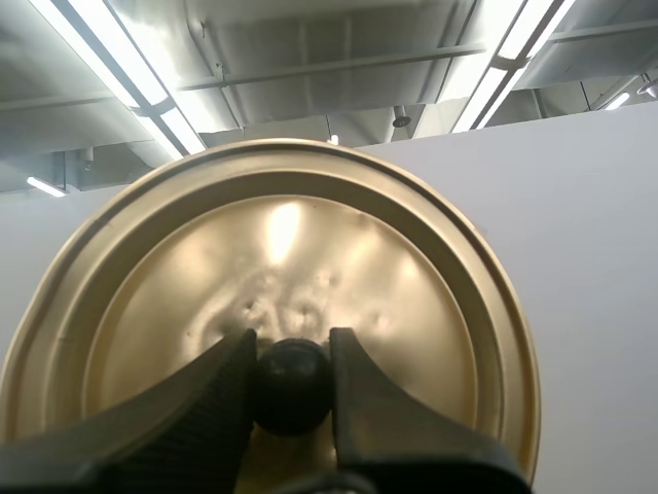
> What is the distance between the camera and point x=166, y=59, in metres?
I'd say 1.081 m.
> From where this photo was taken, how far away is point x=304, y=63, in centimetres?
Somewhere near 118.8 cm.
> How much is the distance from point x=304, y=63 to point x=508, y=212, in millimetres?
Roughly 951 mm.
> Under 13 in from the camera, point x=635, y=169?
Nope
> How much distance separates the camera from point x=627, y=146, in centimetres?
It's roughly 45.7 cm from the lens.
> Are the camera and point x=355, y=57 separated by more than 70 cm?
Yep
